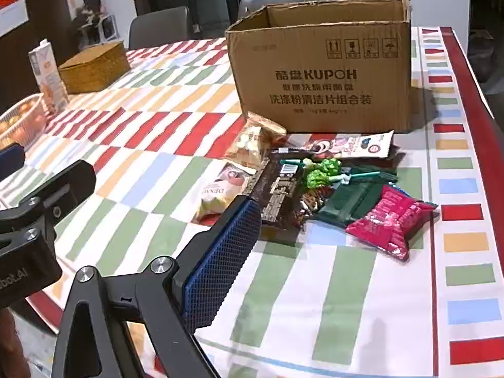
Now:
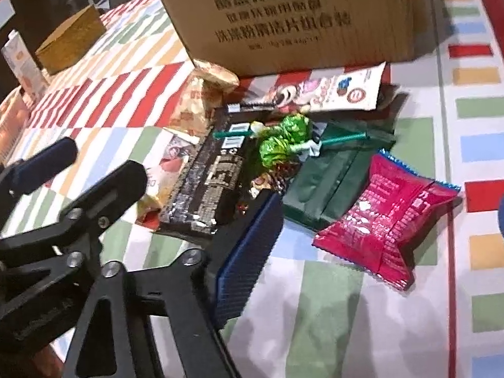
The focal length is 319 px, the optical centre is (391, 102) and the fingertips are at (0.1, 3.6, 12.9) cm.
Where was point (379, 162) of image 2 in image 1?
[388, 189]
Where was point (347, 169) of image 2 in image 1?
[367, 193]
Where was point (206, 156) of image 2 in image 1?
[268, 176]
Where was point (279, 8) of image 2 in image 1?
[323, 86]
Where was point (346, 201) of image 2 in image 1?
[366, 210]
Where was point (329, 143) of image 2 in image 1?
[355, 176]
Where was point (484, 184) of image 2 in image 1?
[453, 206]
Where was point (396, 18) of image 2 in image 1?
[401, 103]
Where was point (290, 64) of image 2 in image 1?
[322, 127]
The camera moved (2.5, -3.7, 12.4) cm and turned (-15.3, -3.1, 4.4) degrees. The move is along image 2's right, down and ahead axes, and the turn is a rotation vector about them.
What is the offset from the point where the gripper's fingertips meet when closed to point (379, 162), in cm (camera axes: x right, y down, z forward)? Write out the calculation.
In image 1: (388, 189)
Lens distortion: small
With the camera's turn undone = (388, 189) rotated by (15.3, 3.1, -4.4) degrees = (408, 101)
Disparity in y = 101 - 162 = -61 px
Pixels from centre = 101 - 102 = -1 px
Depth = (focal length × move down - pixels from centre × move ahead) / disparity = (319 × (-3.7) - (-1) × 12.4) / (-61) = (-1180.3 - (-12.4)) / (-61) = -1167.9 / (-61) = 19.1 cm
Right of the camera = (x - centre x) × depth / focal length = (379 - 391) × 19.1 / 319 = -0.7 cm
Down from the camera = (y - centre y) × depth / focal length = (162 - 102) × 19.1 / 319 = 3.6 cm
Offset = (right, down, depth) - fingertips = (-0.7, 3.6, 19.1) - (0.1, 3.6, 12.9) = (-0.8, 0.0, 6.2) cm
Between the fingers? no
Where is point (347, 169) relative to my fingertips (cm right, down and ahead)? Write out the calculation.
In image 1: (367, 193)
Lens distortion: small
With the camera's turn undone = (367, 193) rotated by (15.3, 3.1, -4.4) degrees = (389, 106)
Disparity in y = 106 - 169 = -63 px
Pixels from centre = 106 - 102 = 4 px
Depth = (focal length × move down - pixels from centre × move ahead) / disparity = (319 × (-3.7) - 4 × 12.4) / (-63) = (-1180.3 - 49.6) / (-63) = -1229.9 / (-63) = 19.5 cm
Right of the camera = (x - centre x) × depth / focal length = (347 - 391) × 19.5 / 319 = -2.7 cm
Down from the camera = (y - centre y) × depth / focal length = (169 - 102) × 19.5 / 319 = 4.1 cm
Offset = (right, down, depth) - fingertips = (-2.7, 4.1, 19.5) - (0.1, 3.6, 12.9) = (-2.8, 0.5, 6.6) cm
Between the fingers? no
